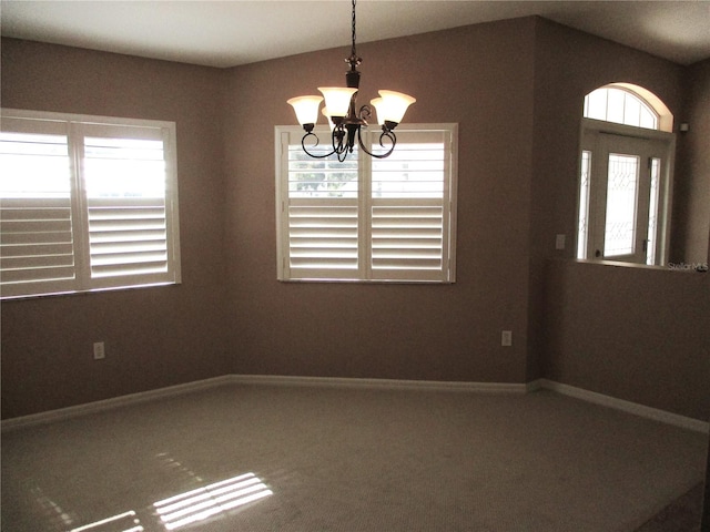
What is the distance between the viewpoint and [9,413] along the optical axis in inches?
134

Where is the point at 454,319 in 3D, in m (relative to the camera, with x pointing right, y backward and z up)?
(0.76, -3.95, -0.41)

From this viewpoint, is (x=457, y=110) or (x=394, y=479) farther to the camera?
(x=457, y=110)

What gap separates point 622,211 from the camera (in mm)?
4621

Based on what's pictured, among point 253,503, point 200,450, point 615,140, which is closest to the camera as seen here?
point 253,503

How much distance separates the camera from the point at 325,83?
3.87 meters

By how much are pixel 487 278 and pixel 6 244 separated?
328cm

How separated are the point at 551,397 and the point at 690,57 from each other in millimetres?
3334

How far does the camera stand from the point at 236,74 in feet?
13.3

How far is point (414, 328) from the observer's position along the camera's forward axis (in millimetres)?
4004

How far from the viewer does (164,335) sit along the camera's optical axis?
400cm

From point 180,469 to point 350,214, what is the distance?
6.83ft

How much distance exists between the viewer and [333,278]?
13.2 feet

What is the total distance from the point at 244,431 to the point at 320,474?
768 millimetres

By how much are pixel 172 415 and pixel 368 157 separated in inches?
91.7

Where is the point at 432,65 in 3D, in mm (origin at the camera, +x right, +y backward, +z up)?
(557, -3752, 1448)

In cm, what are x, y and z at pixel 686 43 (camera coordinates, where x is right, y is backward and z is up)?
(271, -424, 182)

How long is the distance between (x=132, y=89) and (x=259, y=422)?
252cm

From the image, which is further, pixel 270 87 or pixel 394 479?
pixel 270 87

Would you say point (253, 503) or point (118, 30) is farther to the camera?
point (118, 30)

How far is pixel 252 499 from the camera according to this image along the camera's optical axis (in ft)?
8.39

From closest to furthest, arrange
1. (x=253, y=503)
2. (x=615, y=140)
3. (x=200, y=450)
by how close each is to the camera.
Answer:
(x=253, y=503), (x=200, y=450), (x=615, y=140)

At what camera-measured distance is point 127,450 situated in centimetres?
310
